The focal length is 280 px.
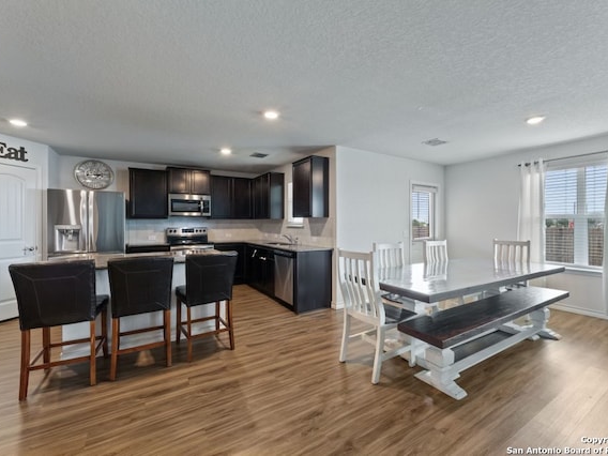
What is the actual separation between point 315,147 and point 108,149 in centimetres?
331

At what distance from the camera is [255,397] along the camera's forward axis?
2.11 meters

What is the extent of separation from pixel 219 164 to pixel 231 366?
413cm

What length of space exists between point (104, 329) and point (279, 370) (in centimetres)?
174

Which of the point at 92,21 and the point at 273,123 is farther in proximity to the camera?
the point at 273,123

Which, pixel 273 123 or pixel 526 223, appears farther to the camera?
pixel 526 223

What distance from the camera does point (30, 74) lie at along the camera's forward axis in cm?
222

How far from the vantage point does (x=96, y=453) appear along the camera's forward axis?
161cm

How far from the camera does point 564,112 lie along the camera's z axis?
2935mm

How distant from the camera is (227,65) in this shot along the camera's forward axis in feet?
6.83

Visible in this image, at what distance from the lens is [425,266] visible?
10.6 ft

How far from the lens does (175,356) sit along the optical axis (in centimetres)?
275

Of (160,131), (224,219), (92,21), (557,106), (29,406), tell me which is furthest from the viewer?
(224,219)

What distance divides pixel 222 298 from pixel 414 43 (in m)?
2.65

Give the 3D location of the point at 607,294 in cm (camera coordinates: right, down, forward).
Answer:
(407, 90, 365)

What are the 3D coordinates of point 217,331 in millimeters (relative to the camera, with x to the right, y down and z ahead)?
(-875, 1053, 2856)

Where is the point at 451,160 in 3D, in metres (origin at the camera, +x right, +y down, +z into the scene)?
(2.80, -1.29, 5.23)

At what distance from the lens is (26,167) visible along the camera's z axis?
407cm

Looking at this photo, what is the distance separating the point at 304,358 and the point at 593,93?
363 centimetres

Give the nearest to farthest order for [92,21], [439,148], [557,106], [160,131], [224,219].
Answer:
[92,21], [557,106], [160,131], [439,148], [224,219]

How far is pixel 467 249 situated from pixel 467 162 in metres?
1.72

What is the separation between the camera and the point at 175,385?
227 centimetres
